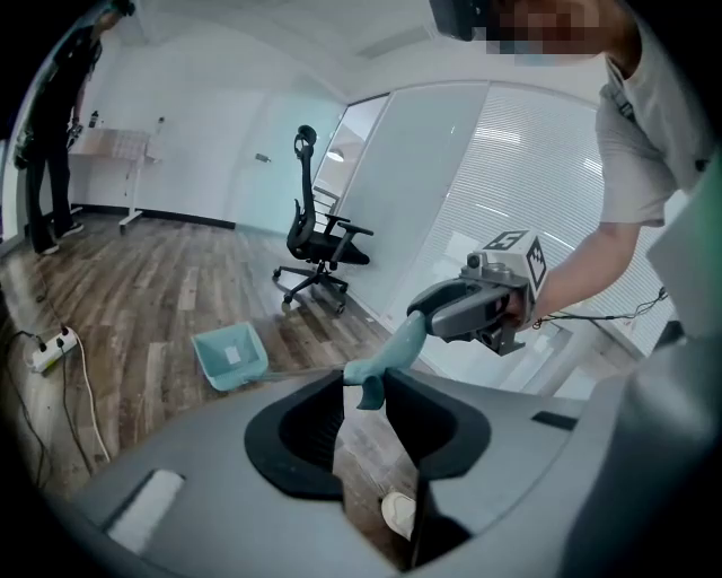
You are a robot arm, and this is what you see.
> Could you estimate how much farther the black office chair near <316, 241> is from the camera than pixel <495, 280>? I need it in feet. A rough figure will do. Just the number.
3
> camera to pixel <397, 178> distance pls
I need it in feet. A rough figure will do. Just the number.
5
> How much distance separates the camera from pixel <449, 136>? I need it in feet. A rough figure will do. Just the number.
3
> Tell me how far it is between the black office chair near <316, 241> and pixel <495, 280>. I need it in feet. A rough figure will do. Just the number.
4
> Range to pixel <401, 230>? I need it in feet. A rough figure will do. Just the number.
4
